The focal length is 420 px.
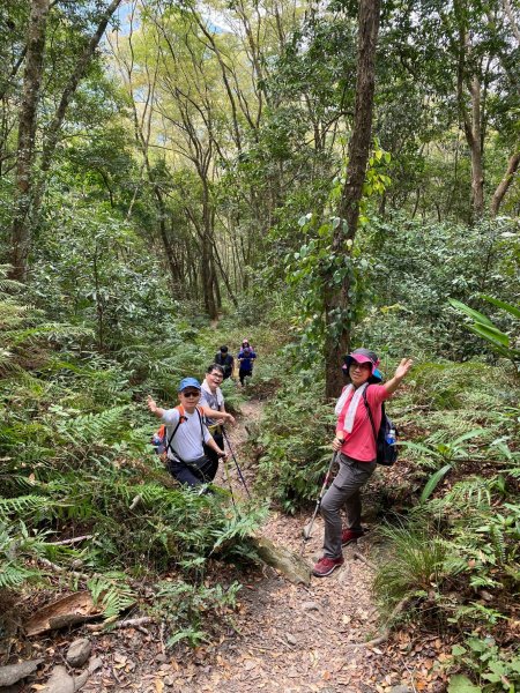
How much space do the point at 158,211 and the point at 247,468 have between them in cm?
1933

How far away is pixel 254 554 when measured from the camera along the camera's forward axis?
3.88m

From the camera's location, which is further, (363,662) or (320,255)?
(320,255)

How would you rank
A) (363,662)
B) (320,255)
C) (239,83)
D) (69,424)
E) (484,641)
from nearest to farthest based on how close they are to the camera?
1. (484,641)
2. (363,662)
3. (69,424)
4. (320,255)
5. (239,83)

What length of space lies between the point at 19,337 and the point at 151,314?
14.8 ft

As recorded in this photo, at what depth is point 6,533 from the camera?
2.73m

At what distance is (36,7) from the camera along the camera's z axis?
7.57 m

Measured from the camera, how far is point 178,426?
4473 millimetres

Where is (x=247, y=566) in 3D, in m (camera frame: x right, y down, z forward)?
(-0.11, 2.04, 3.92)

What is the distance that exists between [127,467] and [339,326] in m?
3.13

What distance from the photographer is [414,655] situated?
113 inches

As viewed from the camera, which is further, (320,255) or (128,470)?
(320,255)

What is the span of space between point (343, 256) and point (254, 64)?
17.6m

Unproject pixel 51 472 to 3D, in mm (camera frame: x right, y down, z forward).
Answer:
(-1759, 1067, 3559)

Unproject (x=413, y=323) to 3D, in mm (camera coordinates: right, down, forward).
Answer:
(3439, -506, 9477)

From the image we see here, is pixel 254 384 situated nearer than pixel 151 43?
Yes

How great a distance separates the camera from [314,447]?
585cm

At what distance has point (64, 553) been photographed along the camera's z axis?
10.3 feet

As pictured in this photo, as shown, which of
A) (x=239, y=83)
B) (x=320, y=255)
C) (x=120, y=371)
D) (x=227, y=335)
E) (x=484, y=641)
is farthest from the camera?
(x=239, y=83)

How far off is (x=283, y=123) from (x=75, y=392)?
25.3ft

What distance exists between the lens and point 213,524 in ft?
12.5

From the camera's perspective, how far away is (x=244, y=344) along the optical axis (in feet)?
37.4

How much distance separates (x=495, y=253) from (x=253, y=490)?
7268 millimetres
